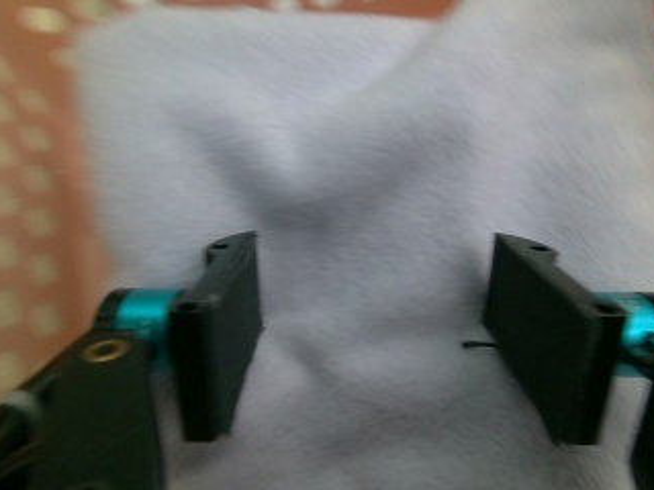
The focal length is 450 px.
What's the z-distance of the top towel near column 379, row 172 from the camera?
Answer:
14.0 cm.
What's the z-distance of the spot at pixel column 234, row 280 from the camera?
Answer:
8.5 cm.
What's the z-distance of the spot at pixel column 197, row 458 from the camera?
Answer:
10.6 cm.
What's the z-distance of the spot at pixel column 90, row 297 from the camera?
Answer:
14.1 cm.
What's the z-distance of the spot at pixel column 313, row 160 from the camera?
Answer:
14.1 cm.
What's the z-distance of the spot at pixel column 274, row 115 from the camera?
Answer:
14.7 cm.
